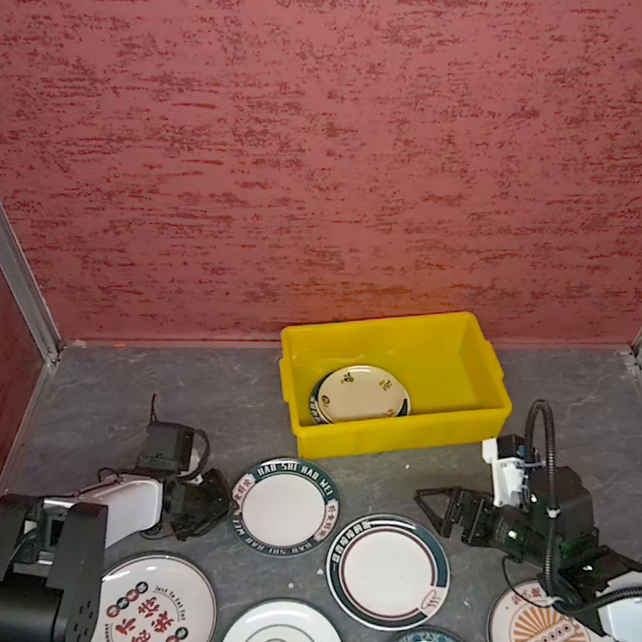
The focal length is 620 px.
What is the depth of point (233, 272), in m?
1.14
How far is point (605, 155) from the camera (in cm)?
97.5
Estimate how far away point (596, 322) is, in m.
1.25
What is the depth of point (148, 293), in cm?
118.6
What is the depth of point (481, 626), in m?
0.88
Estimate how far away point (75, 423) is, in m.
1.12
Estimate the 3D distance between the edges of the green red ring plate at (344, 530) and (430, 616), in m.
0.18
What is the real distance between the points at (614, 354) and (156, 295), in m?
0.91
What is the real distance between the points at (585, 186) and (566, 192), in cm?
3.1
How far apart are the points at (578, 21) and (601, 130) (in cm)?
17.2
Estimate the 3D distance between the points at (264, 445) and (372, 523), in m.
0.24
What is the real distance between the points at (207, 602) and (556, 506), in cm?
50.3
